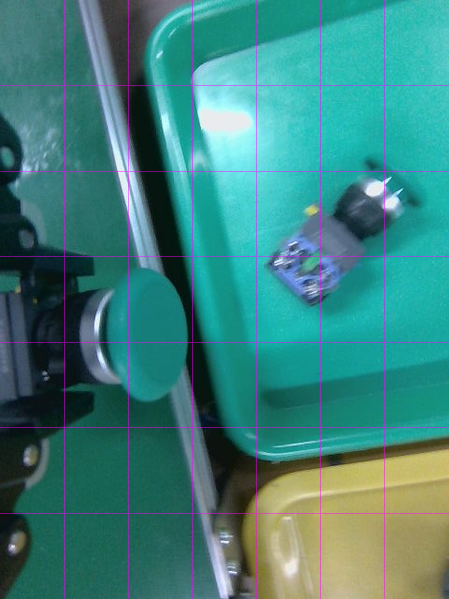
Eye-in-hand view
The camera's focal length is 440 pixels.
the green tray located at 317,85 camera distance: 245 millimetres
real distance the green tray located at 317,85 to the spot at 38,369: 215 millimetres
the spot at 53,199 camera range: 202 millimetres
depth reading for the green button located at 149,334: 133 millimetres
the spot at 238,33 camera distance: 244 millimetres
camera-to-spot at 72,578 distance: 204 millimetres
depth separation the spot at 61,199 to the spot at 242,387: 48 millimetres
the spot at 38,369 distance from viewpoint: 118 millimetres
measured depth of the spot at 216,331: 242 millimetres
